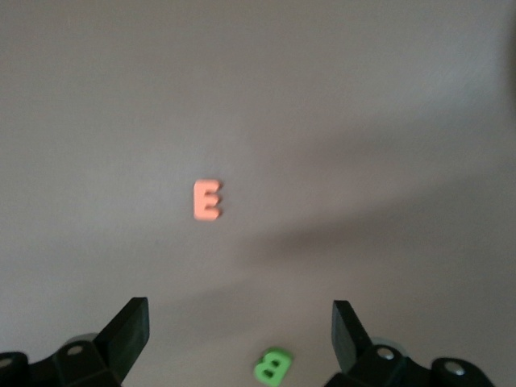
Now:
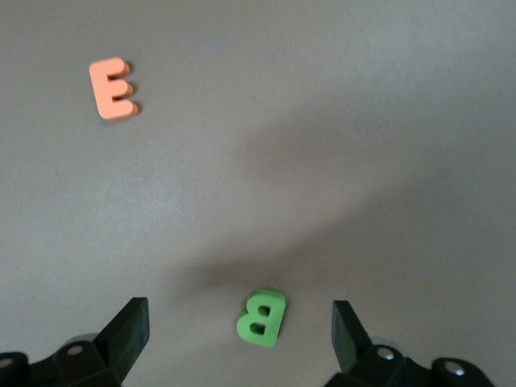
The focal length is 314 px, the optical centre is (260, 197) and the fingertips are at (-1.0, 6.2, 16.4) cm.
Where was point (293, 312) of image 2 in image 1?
[295, 367]
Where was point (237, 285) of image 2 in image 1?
[259, 342]
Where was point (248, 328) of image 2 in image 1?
[261, 373]
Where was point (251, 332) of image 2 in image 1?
[262, 375]
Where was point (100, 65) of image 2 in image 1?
[202, 184]
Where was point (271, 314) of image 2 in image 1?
[279, 366]
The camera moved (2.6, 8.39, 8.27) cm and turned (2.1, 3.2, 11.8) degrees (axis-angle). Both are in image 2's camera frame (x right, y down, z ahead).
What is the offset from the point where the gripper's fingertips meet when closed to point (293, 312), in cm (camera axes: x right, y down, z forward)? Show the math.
Same point in image 1: (295, 367)
Lens distortion: small
With the camera's turn undone = (295, 367) rotated by (-2.1, -3.2, -11.8) degrees = (314, 372)
Parallax in y = 372 - 312 = 60 px
Pixels from centre = 372 - 197 = 175 px
Depth = (focal length · move down - pixels from centre · move ahead) / parallax = (314 · 8.39 - 175 · 8.27) / 60 = (2634.46 - 1447.25) / 60 = 1187.21 / 60 = 19.8 cm
Right of the camera = (x - centre x) · depth / focal length = (293 - 260) · 19.8 / 314 = 2.1 cm
Down from the camera = (y - centre y) · depth / focal length = (312 - 197) · 19.8 / 314 = 7.3 cm
From the fingertips = (right, down, depth) - fingertips = (2.1, 7.3, 19.8) - (-1.0, 6.2, 16.4) = (3.1, 1.1, 3.4) cm
Between the fingers? no
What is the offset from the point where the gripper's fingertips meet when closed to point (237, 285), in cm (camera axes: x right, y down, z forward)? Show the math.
Same point in image 1: (259, 342)
Lens distortion: small
With the camera's turn undone = (259, 342) rotated by (-2.1, -3.2, -11.8) degrees = (273, 355)
Parallax in y = 355 - 285 = 70 px
Pixels from centre = 355 - 197 = 158 px
Depth = (focal length · move down - pixels from centre · move ahead) / parallax = (314 · 8.39 - 158 · 8.27) / 70 = (2634.46 - 1306.66) / 70 = 1327.8 / 70 = 19.0 cm
Right of the camera = (x - centre x) · depth / focal length = (237 - 260) · 19.0 / 314 = -1.4 cm
Down from the camera = (y - centre y) · depth / focal length = (285 - 197) · 19.0 / 314 = 5.3 cm
From the fingertips = (right, down, depth) - fingertips = (-1.4, 5.3, 19.0) - (-1.0, 6.2, 16.4) = (-0.4, -0.9, 2.6) cm
Between the fingers? no
